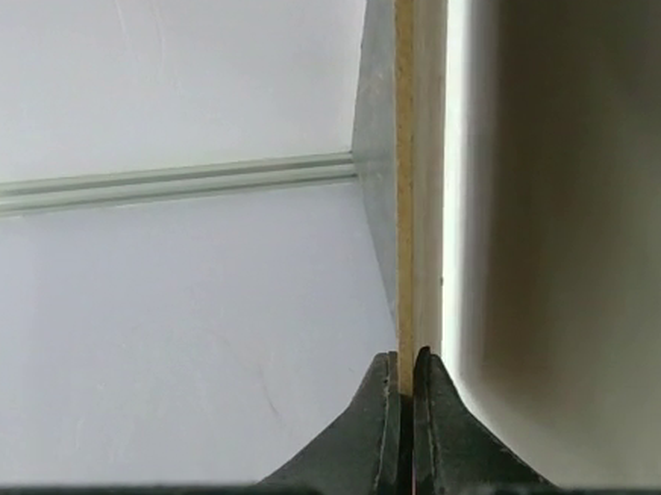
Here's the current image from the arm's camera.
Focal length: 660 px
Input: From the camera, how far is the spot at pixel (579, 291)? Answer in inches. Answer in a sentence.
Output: Measured from the camera, the spot at pixel (579, 291) is 11.1 in away.
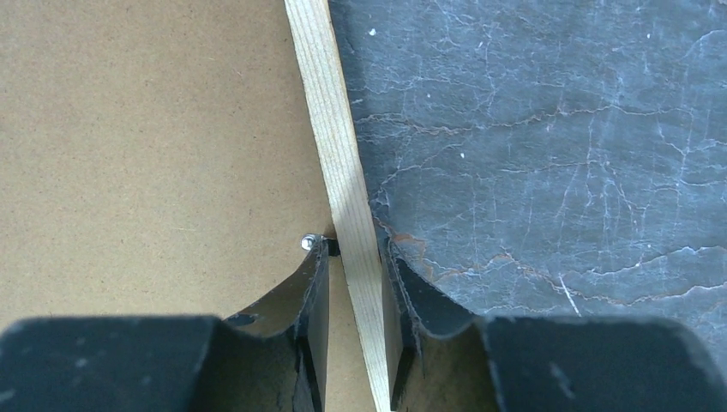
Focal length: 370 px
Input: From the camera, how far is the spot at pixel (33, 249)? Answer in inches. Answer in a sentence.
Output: Measured from the camera, the spot at pixel (33, 249) is 6.1 in away.
